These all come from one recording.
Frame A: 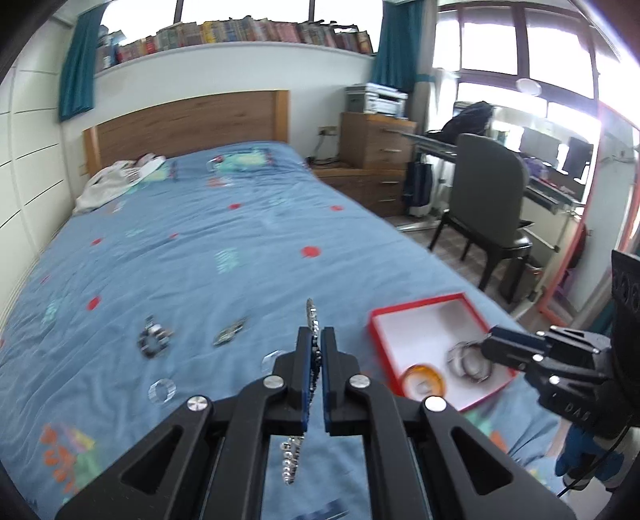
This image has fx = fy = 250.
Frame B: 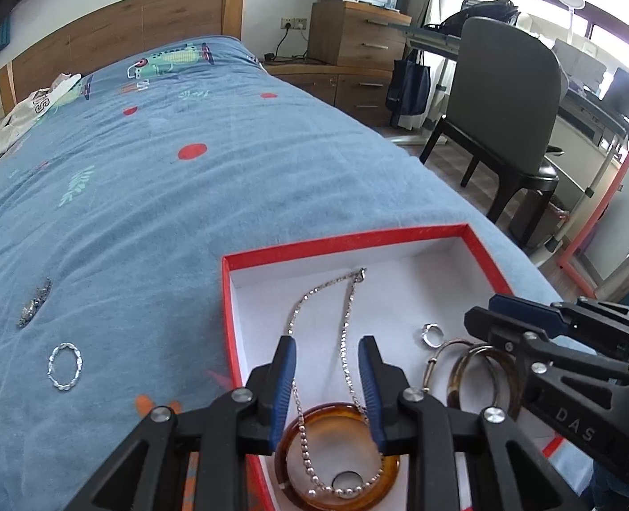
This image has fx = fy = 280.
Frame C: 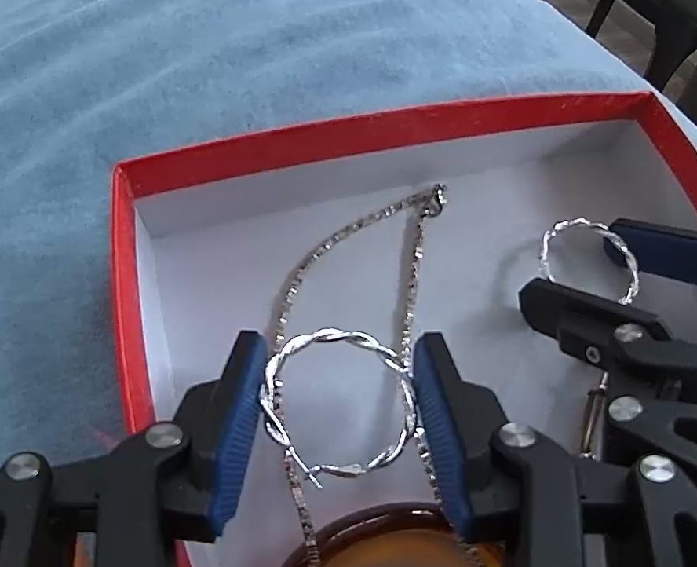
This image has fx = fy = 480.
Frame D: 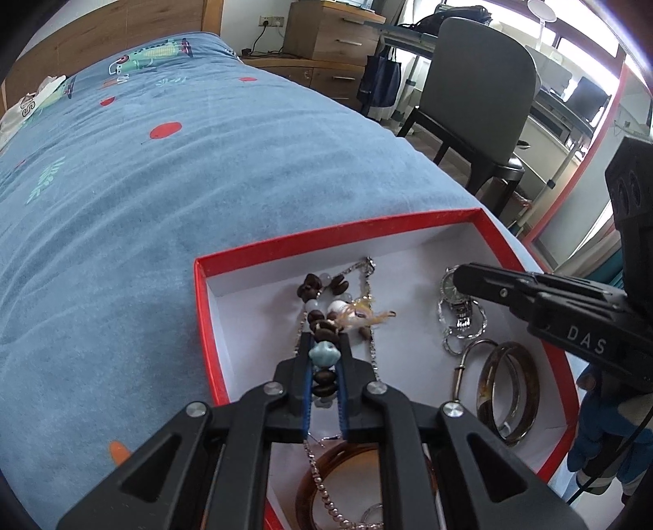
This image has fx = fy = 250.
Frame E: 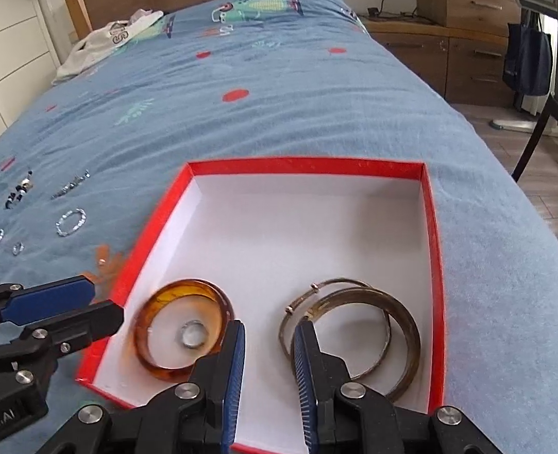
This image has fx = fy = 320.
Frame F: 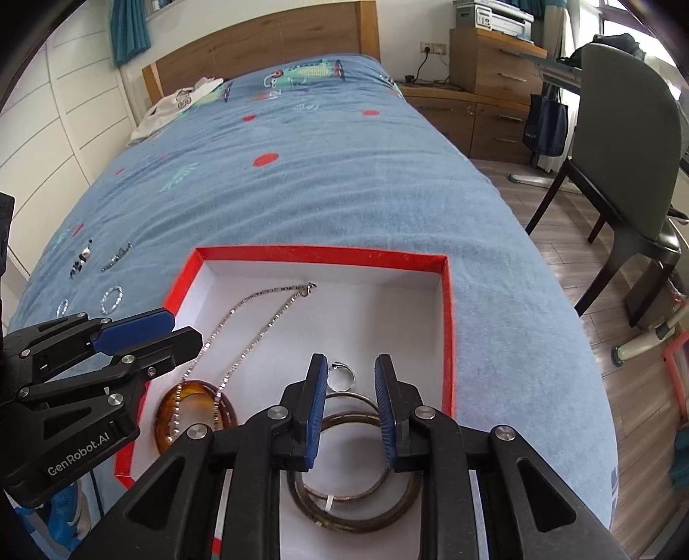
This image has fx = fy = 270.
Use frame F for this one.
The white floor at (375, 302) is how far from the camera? 19.3 centimeters
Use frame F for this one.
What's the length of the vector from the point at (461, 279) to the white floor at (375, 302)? 7.5 centimeters
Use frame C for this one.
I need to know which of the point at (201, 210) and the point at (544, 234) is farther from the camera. the point at (544, 234)
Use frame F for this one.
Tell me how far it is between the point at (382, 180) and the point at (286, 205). 11.6 centimeters
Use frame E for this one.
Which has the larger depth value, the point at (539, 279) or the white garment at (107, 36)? the white garment at (107, 36)
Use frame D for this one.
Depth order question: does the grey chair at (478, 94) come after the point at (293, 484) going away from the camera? yes
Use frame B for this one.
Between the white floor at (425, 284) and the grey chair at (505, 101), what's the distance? 77.9 centimeters
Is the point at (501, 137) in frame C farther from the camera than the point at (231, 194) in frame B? no
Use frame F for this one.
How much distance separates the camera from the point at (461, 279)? 20.1 centimeters
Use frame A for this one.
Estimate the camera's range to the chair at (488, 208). 86.6 centimeters
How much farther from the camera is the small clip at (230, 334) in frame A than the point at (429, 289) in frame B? 16.1 centimeters
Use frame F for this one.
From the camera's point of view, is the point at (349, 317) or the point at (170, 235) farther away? the point at (170, 235)
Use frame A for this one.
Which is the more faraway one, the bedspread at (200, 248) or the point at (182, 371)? the bedspread at (200, 248)
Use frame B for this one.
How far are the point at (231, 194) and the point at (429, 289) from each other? 21.5 centimeters
